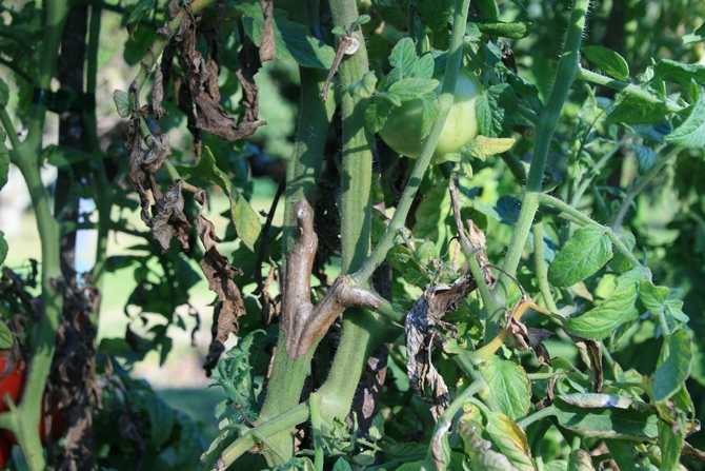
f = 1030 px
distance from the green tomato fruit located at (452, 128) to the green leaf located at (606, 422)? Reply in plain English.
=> About 7.2 inches.
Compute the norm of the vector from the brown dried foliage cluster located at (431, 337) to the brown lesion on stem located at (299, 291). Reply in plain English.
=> About 4.2 inches.
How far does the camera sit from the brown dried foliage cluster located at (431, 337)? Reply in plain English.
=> That's 21.6 inches.
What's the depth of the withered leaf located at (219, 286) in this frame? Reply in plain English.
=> Roughly 25.0 inches from the viewpoint.
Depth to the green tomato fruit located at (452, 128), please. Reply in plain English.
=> About 23.1 inches from the camera.
